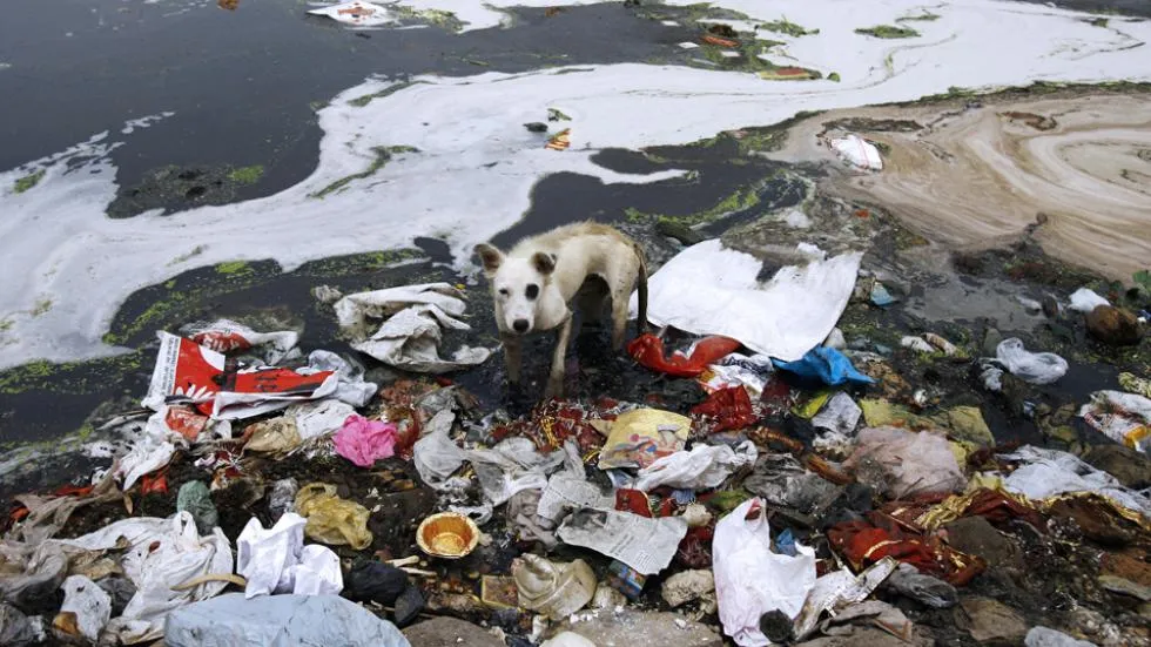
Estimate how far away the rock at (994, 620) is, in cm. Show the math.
Endpoints: (965, 625), (1028, 625)
True size: about 30.7 cm
Apparent size = 1028 - 965 = 63 px
Focal length: about 740 px
Distance from the camera = focal length * true size / apparent size = 740 * 30.7 / 63 = 360.6 cm
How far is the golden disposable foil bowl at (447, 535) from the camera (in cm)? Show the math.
Endpoints: (415, 534), (480, 534)
True size: about 37.1 cm
Apparent size = 480 - 415 = 65 px
Distance from the camera = focal length * true size / apparent size = 740 * 37.1 / 65 = 422.4 cm
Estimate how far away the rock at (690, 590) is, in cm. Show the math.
Endpoints: (660, 592), (714, 582)
True size: about 29.6 cm
Apparent size = sqrt((714 - 660)^2 + (592 - 582)^2) = 55 px
Distance from the camera = focal length * true size / apparent size = 740 * 29.6 / 55 = 398.3 cm
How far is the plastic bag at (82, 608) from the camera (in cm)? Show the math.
Endpoints: (93, 580), (74, 637)
True size: about 28.3 cm
Apparent size = sqrt((93 - 74)^2 + (637 - 580)^2) = 60 px
Distance from the camera = focal length * true size / apparent size = 740 * 28.3 / 60 = 349.0 cm
